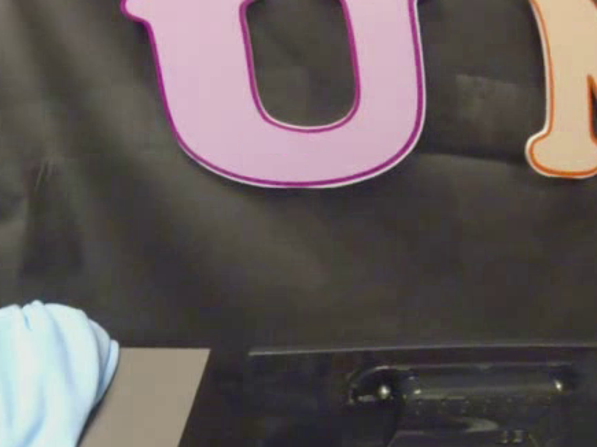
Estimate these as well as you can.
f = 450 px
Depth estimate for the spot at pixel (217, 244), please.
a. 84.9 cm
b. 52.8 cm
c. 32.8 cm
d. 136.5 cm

b

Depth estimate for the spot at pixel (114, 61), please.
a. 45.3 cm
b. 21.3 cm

a

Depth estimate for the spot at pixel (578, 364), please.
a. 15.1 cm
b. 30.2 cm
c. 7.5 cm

b

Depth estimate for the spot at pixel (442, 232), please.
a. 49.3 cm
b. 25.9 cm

a

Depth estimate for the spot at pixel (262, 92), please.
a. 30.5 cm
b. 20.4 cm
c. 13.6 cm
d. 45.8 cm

d

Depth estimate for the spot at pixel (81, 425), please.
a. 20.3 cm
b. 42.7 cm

a

